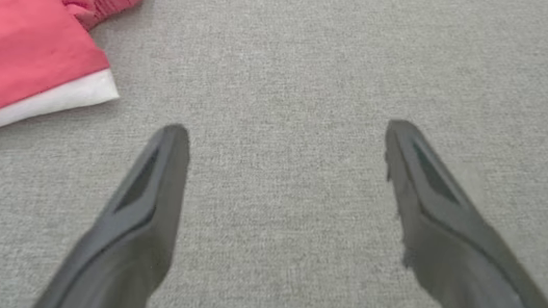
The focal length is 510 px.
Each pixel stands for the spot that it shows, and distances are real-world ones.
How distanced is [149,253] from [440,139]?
0.183 meters

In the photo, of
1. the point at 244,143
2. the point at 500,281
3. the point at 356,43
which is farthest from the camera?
the point at 356,43

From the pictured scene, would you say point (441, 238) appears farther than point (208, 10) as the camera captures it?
No

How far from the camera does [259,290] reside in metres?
0.189

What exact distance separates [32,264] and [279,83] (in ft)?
0.451

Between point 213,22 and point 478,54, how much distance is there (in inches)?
6.18

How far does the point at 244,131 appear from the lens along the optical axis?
0.779ft

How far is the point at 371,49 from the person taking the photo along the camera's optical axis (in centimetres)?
28.4

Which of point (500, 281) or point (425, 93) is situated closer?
point (500, 281)

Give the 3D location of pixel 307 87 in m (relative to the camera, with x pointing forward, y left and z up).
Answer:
(0.259, -0.017, 0.034)

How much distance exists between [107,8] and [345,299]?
21.3cm

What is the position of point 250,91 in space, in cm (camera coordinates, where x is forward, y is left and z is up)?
(25.7, 1.2, 3.2)

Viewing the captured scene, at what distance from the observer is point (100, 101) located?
0.787 ft

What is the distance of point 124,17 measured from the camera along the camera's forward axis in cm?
30.5

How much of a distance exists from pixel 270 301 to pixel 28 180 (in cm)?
11.3

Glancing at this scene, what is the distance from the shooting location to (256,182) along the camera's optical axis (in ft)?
0.717

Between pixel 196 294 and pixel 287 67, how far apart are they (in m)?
0.133

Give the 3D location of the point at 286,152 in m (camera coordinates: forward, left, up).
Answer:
(0.230, -0.006, 0.001)

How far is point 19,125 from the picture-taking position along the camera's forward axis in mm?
237

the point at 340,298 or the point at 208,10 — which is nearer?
the point at 340,298

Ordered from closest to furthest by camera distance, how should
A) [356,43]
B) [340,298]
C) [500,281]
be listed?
1. [500,281]
2. [340,298]
3. [356,43]

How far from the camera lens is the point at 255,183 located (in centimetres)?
21.8

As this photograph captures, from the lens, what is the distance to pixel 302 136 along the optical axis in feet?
0.776
